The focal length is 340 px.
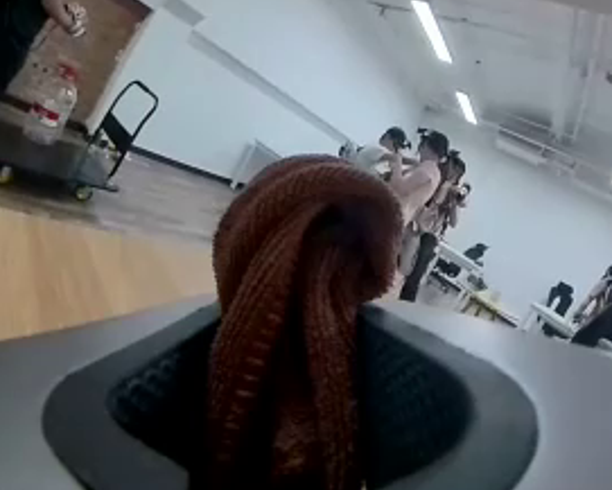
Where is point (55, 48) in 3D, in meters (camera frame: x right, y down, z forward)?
(-2.330, -1.620, 2.317)

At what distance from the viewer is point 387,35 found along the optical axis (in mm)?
4450

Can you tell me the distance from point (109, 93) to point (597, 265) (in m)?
6.748

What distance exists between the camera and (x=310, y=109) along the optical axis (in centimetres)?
461.9

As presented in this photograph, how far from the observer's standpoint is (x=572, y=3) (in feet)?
3.175

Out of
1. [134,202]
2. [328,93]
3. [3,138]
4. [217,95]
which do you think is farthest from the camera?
[328,93]

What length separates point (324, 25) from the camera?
3.780 metres

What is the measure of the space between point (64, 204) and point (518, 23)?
4361 mm

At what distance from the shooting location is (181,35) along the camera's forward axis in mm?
2918

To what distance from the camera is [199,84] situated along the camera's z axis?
3443 millimetres

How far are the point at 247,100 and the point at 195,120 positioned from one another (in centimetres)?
71.5

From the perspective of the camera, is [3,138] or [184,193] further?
[184,193]

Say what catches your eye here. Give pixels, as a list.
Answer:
- cloth [290, 357]

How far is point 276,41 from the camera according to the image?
3588 mm

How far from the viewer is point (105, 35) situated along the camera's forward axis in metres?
2.516

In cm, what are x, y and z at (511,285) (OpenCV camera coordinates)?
(314.2, 77.6, 511.0)

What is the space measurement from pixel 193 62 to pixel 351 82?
8.176 feet

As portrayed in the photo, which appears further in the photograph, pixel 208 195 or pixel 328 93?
pixel 328 93
